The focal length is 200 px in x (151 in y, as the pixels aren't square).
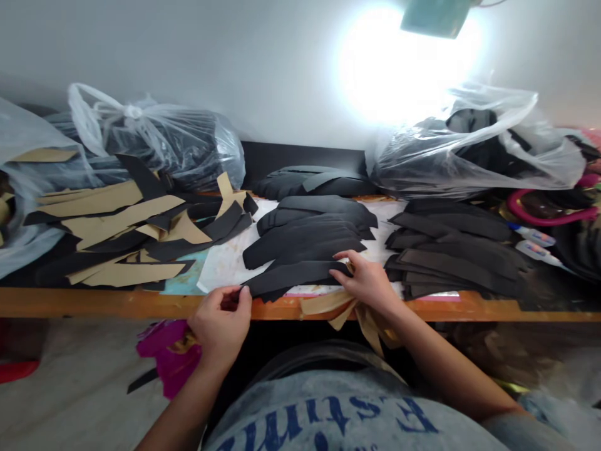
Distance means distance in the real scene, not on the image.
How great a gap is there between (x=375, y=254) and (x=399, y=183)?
0.21 metres

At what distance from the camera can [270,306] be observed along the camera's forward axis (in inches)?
13.69

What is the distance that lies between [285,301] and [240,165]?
0.40 metres

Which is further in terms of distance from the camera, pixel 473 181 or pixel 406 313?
pixel 473 181

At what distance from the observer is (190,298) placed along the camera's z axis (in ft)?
1.18

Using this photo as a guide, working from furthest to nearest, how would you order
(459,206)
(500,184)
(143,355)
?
(143,355) → (459,206) → (500,184)

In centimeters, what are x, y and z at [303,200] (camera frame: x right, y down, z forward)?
(0.8, -7.3, 43.5)

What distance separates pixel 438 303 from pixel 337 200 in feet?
1.10

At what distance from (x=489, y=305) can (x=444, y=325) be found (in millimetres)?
892

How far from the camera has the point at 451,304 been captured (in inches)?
13.53

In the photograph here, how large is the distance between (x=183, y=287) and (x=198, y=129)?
0.41 metres

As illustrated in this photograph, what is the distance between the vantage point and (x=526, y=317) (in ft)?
1.08

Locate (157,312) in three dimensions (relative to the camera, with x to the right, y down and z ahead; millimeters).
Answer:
(-235, 191, 358)

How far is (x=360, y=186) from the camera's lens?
1.566ft

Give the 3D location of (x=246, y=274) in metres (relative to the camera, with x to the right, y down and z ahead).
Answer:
(-0.097, 0.121, 0.378)

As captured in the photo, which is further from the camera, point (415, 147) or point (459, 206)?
point (459, 206)

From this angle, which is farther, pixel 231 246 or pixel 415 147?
pixel 231 246

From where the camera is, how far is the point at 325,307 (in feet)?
1.09

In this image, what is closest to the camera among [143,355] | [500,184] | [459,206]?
[500,184]

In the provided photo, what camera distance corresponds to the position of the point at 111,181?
0.43 m

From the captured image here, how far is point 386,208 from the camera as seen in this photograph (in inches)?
18.17

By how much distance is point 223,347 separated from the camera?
10.69 inches

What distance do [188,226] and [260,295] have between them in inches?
8.74
